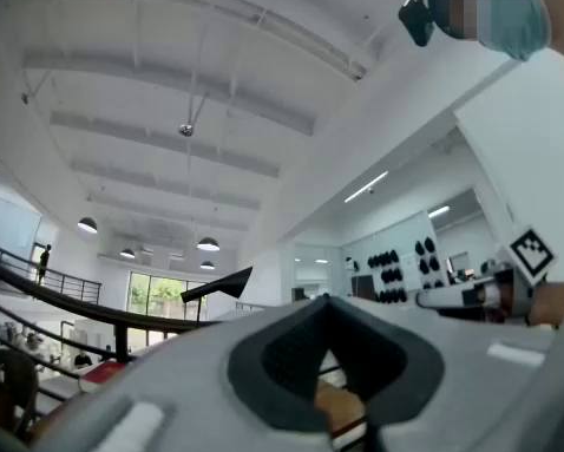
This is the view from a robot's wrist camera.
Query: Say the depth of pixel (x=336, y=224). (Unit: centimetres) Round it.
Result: Around 551 cm
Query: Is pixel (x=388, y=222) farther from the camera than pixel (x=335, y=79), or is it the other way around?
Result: Pixel (x=388, y=222)
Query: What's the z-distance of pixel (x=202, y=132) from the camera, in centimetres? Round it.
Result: Around 341 cm
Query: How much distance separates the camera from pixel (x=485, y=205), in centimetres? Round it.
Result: Around 176 cm
